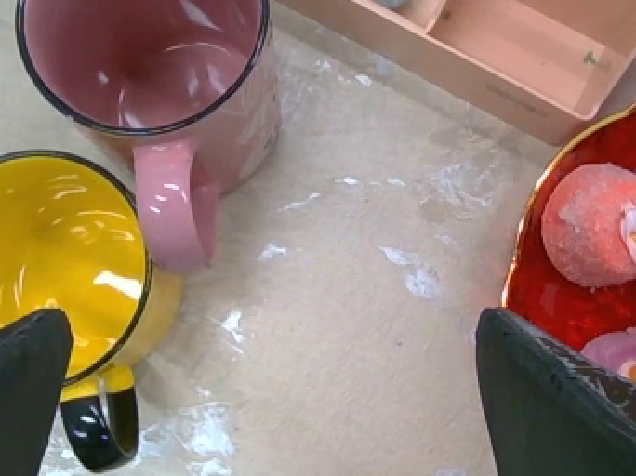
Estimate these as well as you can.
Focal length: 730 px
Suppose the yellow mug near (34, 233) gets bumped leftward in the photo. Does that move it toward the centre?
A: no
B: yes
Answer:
A
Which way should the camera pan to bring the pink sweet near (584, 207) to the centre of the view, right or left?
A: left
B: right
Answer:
B
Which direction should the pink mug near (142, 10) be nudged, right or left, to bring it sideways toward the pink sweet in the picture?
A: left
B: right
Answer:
B
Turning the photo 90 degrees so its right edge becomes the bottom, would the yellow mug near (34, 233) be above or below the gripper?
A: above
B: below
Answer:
A
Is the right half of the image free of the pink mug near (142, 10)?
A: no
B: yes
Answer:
B
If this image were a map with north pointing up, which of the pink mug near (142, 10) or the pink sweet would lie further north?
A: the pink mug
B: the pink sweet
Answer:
A
